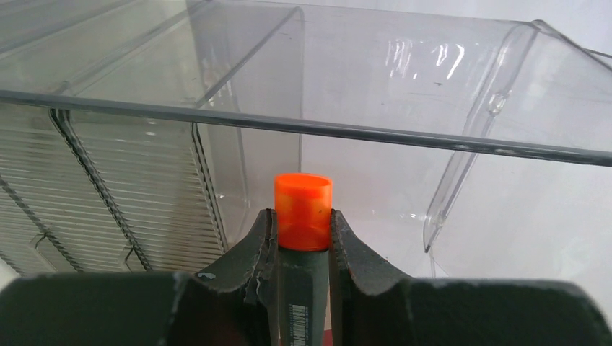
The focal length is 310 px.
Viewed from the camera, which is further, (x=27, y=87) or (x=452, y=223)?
(x=452, y=223)

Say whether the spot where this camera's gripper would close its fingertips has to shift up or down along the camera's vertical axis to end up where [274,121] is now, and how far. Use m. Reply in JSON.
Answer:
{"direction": "up", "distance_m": 0.035}

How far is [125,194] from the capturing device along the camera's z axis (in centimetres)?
13.7

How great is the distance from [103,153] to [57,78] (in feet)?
0.113

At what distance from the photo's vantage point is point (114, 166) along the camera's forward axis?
0.127 metres

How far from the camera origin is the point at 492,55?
0.893ft

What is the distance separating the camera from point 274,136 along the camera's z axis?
313mm

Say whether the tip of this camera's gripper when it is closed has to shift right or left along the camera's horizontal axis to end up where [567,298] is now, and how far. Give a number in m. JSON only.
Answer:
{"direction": "right", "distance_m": 0.028}

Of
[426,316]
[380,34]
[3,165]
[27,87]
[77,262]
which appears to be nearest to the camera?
[426,316]

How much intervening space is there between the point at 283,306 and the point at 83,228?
0.116m

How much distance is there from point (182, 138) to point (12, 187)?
0.338 ft

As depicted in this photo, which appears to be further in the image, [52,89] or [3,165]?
[3,165]

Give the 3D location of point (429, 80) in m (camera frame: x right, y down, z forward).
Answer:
(0.104, -0.084, 0.273)

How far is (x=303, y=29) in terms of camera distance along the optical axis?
0.955 ft

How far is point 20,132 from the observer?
0.398 ft

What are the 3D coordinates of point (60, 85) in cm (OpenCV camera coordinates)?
(-9.5, -3.5, 11.8)

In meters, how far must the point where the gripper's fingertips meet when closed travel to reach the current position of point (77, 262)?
0.148

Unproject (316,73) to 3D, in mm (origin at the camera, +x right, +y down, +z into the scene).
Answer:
(6, -96, 291)

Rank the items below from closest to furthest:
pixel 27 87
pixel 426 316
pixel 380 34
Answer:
pixel 426 316 → pixel 27 87 → pixel 380 34

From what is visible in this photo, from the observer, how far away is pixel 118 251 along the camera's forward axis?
0.562 feet

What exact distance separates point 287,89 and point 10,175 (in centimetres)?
19.2

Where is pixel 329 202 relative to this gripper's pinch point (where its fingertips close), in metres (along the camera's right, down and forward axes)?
(0.009, -0.008, -0.024)

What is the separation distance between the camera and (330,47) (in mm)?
291

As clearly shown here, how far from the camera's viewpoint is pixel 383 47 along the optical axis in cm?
28.5

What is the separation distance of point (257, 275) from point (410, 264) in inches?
12.43

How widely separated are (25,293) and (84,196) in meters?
0.133

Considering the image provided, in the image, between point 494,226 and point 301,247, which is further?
point 494,226
